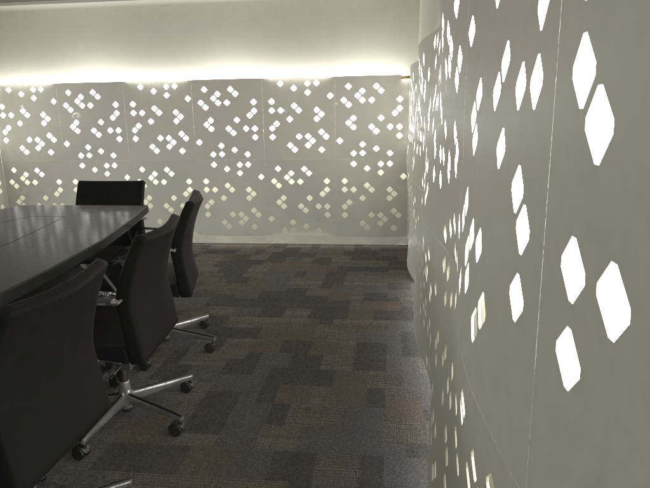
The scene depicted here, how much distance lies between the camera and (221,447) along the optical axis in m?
1.96

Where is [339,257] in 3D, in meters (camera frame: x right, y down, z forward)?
(0.11, 0.10, 4.52)

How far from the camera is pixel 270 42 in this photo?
4.64 m

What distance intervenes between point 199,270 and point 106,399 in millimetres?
2626

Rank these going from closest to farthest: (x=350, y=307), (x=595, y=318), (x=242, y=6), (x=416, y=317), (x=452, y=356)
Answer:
(x=595, y=318)
(x=452, y=356)
(x=416, y=317)
(x=350, y=307)
(x=242, y=6)

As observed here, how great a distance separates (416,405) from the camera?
222cm

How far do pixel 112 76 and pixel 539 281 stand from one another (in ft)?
16.5

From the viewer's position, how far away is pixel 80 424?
1473mm

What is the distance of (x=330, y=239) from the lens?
16.3ft

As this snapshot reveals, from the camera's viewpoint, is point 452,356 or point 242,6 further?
point 242,6

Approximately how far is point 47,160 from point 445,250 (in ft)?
14.5

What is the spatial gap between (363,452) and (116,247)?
80.9 inches

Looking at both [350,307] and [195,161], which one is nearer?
[350,307]

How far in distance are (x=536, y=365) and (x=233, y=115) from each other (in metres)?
4.42

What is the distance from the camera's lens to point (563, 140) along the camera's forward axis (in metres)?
0.44

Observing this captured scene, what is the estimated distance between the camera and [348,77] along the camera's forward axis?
4.48 metres

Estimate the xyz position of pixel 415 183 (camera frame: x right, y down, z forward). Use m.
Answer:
(0.47, -0.31, 2.93)

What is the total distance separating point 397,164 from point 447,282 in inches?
126

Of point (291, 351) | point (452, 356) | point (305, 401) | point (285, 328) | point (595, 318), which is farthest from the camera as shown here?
point (285, 328)

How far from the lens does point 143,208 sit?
9.70 feet

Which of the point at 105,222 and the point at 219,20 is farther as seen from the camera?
the point at 219,20

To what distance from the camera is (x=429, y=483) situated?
155cm

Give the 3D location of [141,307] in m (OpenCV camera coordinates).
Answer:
(-0.63, 0.22, 1.93)
